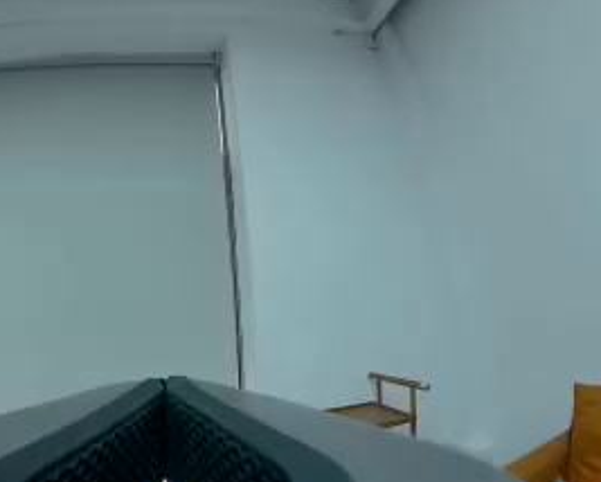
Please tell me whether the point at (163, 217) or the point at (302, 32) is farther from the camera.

the point at (302, 32)

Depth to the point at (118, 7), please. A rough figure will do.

5 ft

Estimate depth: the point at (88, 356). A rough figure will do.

4 ft

